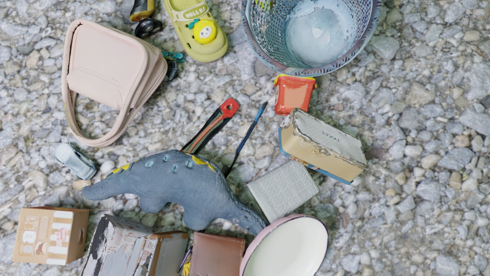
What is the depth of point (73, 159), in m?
0.68
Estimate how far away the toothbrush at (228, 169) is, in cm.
72.6
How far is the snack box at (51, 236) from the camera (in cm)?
65.2
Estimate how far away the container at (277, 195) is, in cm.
67.8
